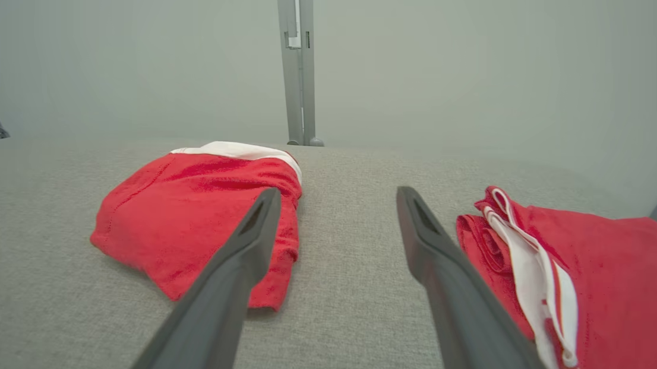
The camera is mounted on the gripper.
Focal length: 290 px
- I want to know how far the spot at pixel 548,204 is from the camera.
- about 0.331 m
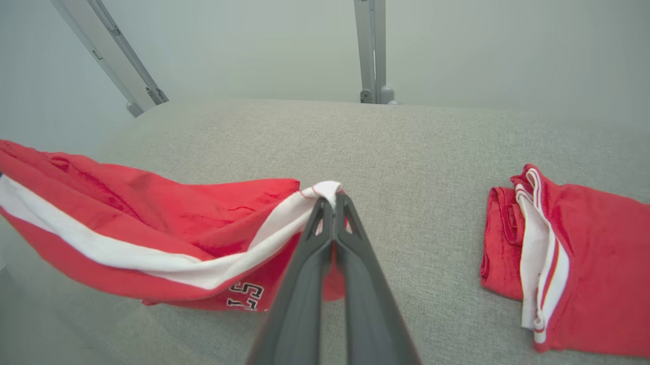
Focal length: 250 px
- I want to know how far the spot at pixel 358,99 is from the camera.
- about 0.800 m
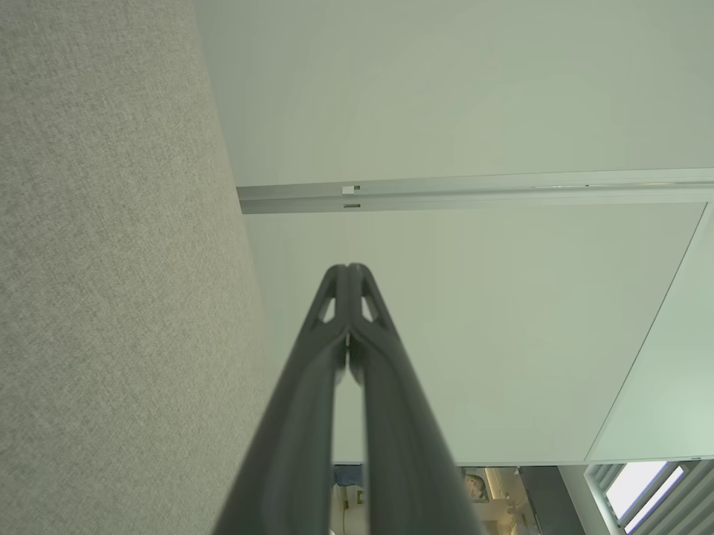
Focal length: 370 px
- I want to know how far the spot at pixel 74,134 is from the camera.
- about 0.166 m
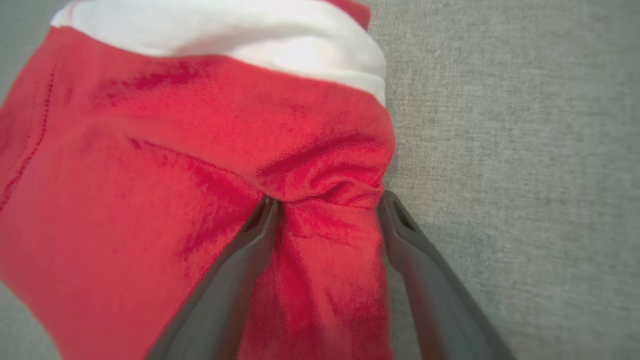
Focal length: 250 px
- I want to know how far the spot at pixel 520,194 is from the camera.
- about 0.087 m
